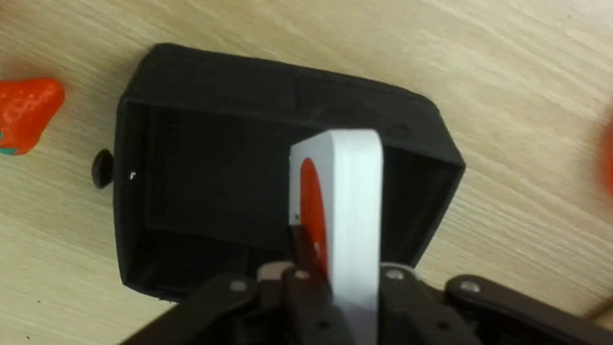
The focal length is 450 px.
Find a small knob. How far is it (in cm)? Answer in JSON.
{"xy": [104, 159], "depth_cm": 26.7}
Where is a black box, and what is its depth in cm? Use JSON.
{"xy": [218, 110], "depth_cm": 20.6}
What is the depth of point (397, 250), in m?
0.284
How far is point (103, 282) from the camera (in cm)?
39.0
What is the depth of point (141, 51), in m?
0.257
